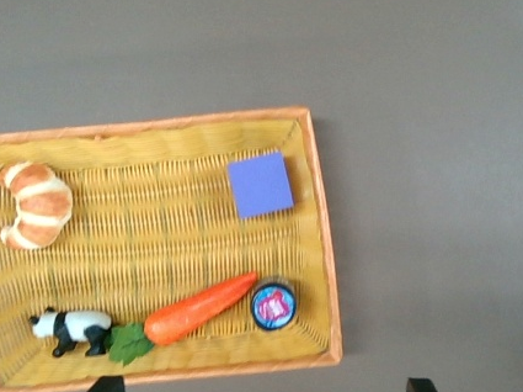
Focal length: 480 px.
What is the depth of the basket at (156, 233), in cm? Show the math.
Physical size ≈ 27.8 cm
Edge pixels: (129, 124), (157, 380)
Size in the image = √((157 − 129)² + (380 − 124)²) = 258 px
Distance = focal length × physical size ÷ size in the image = 480 × 27.8 ÷ 258 = 51.7 cm
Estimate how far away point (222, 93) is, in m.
0.571
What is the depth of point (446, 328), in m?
0.591
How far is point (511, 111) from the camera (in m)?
0.586
